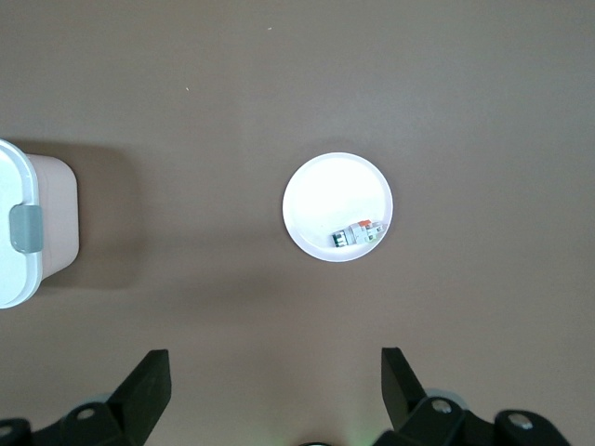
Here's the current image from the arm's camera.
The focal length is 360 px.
The round pink plate at pixel 321,185 lies at roughly 61.2cm from the camera.
The distance from the camera to the point at 167,158 is 61.5cm.
Of the two, the point at 147,407 and the point at 576,384, the farther is the point at 576,384.
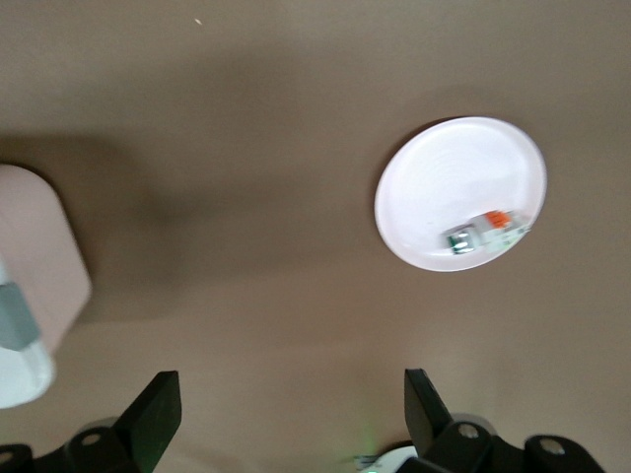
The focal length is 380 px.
The pink plate at pixel 444,188 lies at roughly 42.9cm from the camera.
The distance from the camera to the point at 368,187 is 43.4cm.
Of the two, the point at 130,115 and the point at 143,367, the farther is the point at 143,367.
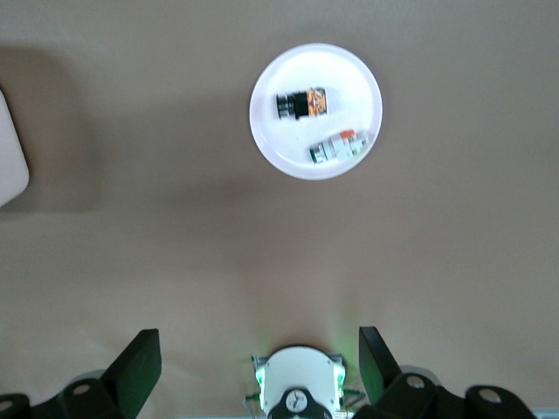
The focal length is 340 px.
The switch at pixel 302,103 lies at roughly 45.7cm from the camera.
The distance from the camera to the point at 169,360 is 72.9cm.
Of the two, the point at 544,292 and the point at 26,32, the farther is the point at 544,292.
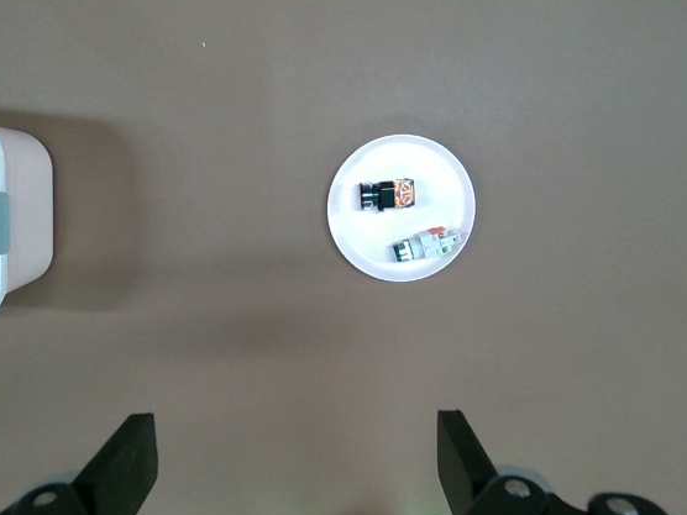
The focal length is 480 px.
The point at 206,232 lies at roughly 62.2cm from the camera.
The distance from the camera to the point at 193,209 is 61.7cm.
